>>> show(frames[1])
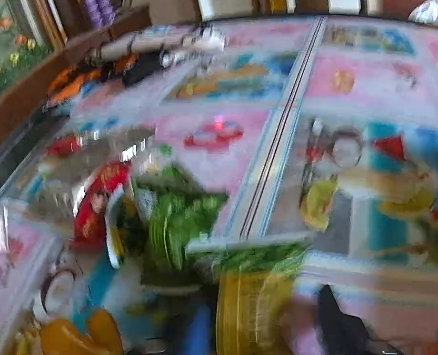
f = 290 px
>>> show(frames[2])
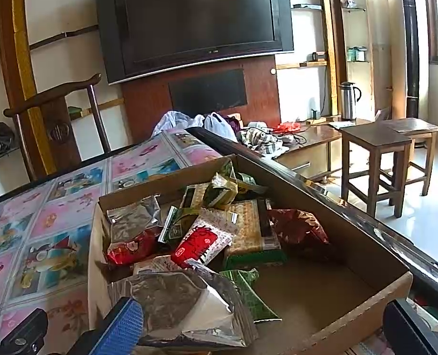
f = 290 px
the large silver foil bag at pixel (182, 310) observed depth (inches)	6.1
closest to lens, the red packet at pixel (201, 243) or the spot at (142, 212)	red packet at pixel (201, 243)
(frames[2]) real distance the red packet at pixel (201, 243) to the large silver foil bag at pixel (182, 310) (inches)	2.8
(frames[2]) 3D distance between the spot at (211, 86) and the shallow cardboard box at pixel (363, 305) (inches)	72.2
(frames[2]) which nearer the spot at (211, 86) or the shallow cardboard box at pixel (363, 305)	shallow cardboard box at pixel (363, 305)
